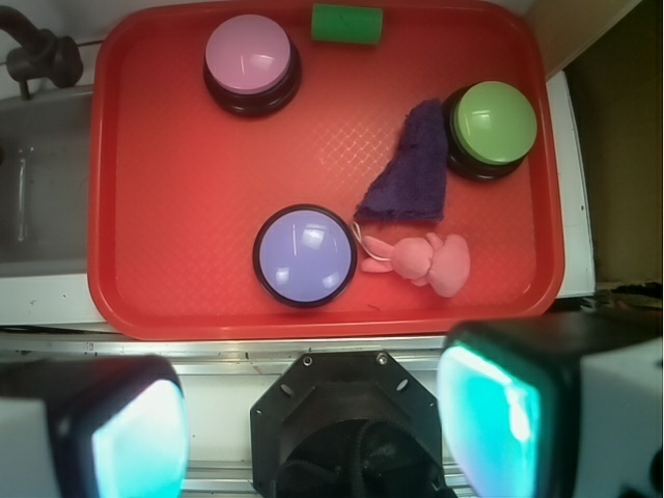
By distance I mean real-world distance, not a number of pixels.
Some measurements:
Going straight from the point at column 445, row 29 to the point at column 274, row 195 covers 23.4 centimetres.
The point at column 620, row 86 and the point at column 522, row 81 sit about 8.6 centimetres from each other.
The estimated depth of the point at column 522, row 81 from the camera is 31.4 centimetres.
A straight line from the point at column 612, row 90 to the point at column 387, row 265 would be 26.5 centimetres long.
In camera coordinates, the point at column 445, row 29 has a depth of 31.8 centimetres.
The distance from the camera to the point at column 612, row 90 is 28.2 centimetres.
